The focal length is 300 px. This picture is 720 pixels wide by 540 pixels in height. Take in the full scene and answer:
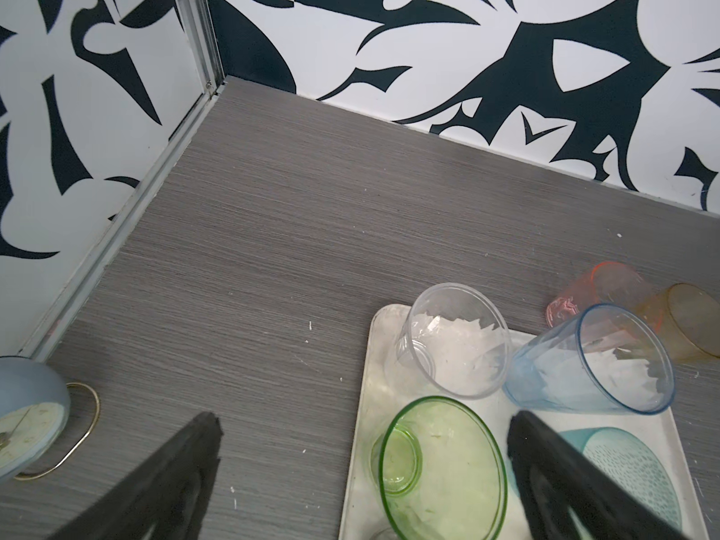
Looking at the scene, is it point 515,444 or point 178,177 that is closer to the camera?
point 515,444

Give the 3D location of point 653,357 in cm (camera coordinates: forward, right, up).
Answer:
(25.3, 24.3, -6.8)

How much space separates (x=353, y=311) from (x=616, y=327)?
0.831 feet

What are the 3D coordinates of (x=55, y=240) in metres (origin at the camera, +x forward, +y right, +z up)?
(0.339, -0.346, 0.031)

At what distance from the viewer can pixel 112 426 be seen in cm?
28.4

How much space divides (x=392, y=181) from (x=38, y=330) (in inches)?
18.62

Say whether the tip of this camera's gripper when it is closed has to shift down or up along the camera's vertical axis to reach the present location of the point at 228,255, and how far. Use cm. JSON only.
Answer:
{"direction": "up", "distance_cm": 6.5}

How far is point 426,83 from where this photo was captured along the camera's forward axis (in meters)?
0.473

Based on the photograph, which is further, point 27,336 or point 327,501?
point 27,336

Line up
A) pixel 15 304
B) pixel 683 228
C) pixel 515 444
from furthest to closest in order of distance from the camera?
pixel 683 228, pixel 15 304, pixel 515 444

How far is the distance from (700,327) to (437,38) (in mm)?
477

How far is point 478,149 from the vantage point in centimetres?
53.8

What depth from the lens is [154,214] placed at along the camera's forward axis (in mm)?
379

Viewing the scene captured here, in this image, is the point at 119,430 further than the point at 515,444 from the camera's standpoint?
Yes

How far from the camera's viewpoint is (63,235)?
34.7 centimetres

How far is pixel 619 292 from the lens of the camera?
36.2cm

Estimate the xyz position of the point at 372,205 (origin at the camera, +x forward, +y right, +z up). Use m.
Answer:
(0.443, 0.019, 0.090)

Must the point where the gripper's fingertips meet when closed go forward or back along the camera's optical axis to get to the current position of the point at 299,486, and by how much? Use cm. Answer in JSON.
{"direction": "forward", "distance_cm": 19.2}

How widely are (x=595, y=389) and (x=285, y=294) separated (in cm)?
30.4

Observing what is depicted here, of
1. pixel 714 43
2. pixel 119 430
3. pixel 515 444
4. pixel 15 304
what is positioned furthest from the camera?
pixel 714 43

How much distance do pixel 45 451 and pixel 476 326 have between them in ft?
1.198

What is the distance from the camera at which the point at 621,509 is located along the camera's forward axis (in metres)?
0.061

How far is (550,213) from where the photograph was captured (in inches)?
19.61

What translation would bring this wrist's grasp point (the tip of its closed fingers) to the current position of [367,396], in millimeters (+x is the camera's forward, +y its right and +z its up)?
(231, 8, -79)

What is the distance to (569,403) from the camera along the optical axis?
0.269 metres

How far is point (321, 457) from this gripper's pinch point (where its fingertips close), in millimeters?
242

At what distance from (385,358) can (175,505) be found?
0.280 meters
